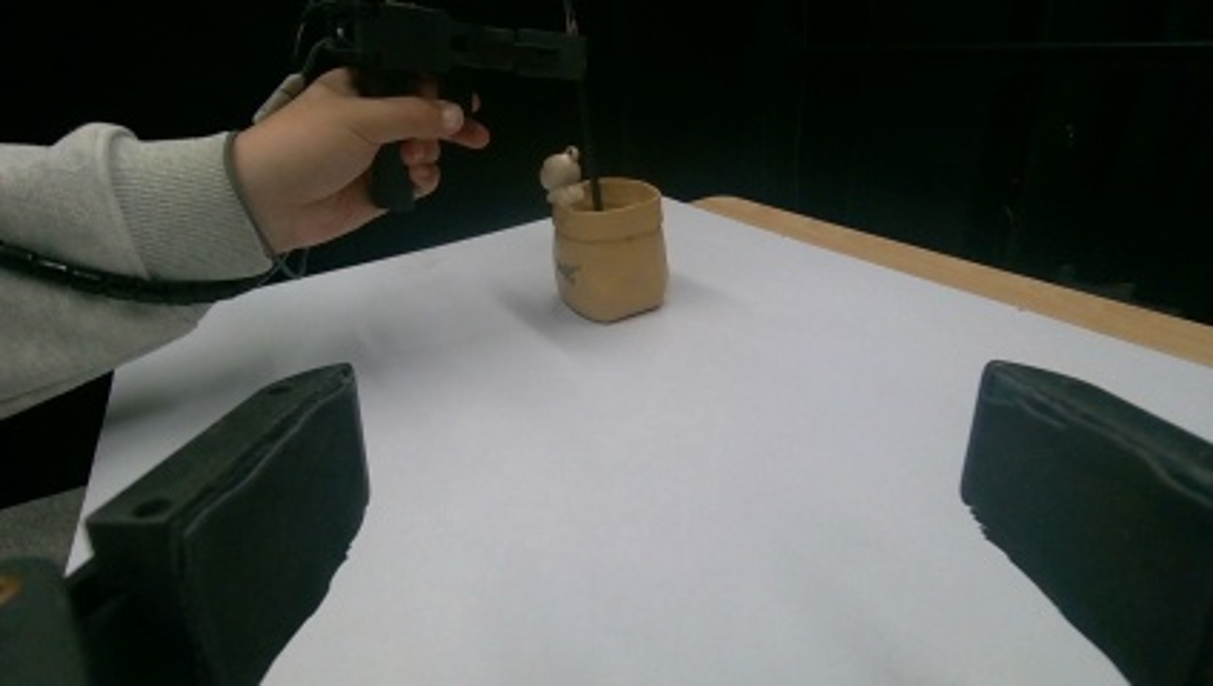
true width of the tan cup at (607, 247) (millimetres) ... 72
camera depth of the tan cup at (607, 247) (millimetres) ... 390
